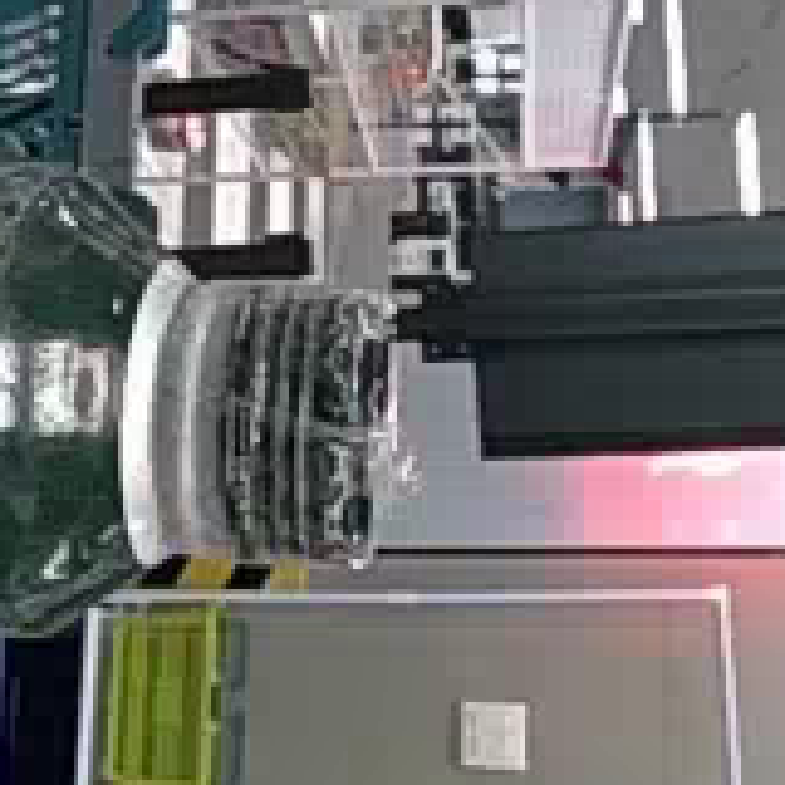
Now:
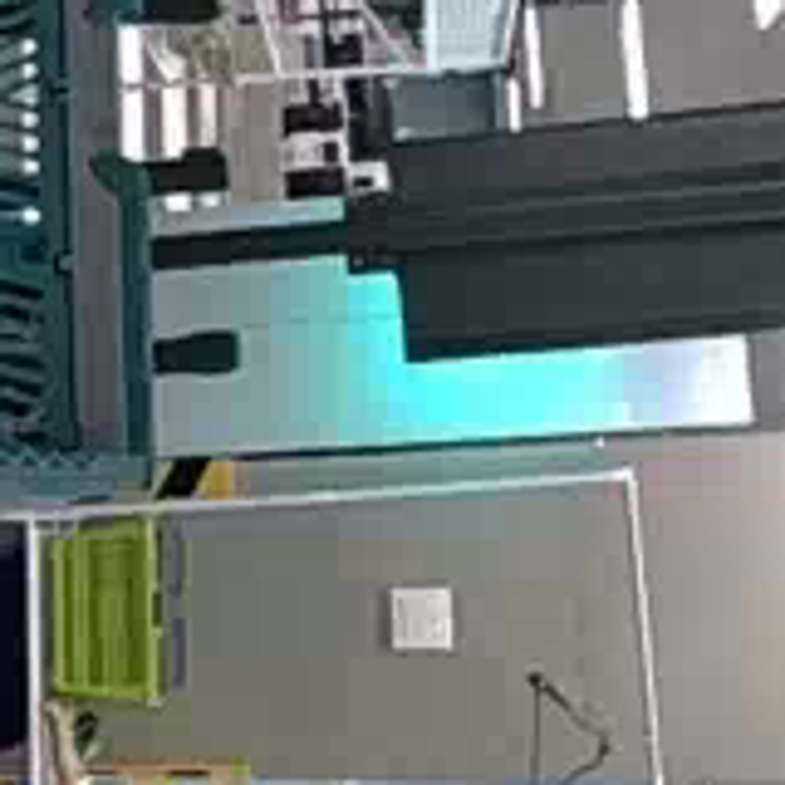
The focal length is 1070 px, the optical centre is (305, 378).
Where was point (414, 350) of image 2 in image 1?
[491, 447]
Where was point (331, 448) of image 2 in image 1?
[410, 548]
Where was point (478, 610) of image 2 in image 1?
[548, 729]
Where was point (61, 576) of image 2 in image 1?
[119, 661]
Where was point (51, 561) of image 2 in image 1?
[110, 645]
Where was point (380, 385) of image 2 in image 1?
[458, 483]
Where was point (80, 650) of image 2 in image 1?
[133, 739]
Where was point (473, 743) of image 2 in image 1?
out of view
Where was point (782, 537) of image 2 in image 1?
out of view
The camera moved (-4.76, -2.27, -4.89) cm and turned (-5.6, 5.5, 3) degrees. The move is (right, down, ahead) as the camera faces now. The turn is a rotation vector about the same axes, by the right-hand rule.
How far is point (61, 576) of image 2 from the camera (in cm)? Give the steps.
In image 1: (119, 661)
Lens distortion: small
With the camera's turn undone = (119, 661) rotated by (5.6, -5.5, -3) degrees = (29, 568)
Shift in x = 29 - 61 = -32 px
Pixels from centre = 29 - 305 = -276 px
Depth = (focal length · move right - pixels from centre · move ahead) / shift = (1070 · (-4.76) - (-276) · (-4.89)) / (-32) = (-5093.2 - 1349.64) / (-32) = -6442.84 / (-32) = 201.3 cm
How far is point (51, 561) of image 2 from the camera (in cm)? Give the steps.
In image 1: (110, 645)
Lens distortion: small
With the camera's turn undone = (110, 645) rotated by (5.6, -5.5, -3) degrees = (18, 553)
Shift in x = 18 - 51 = -33 px
Pixels from centre = 18 - 305 = -287 px
Depth = (focal length · move right - pixels from centre · move ahead) / shift = (1070 · (-4.76) - (-287) · (-4.89)) / (-33) = (-5093.2 - 1403.43) / (-33) = -6496.63 / (-33) = 196.9 cm
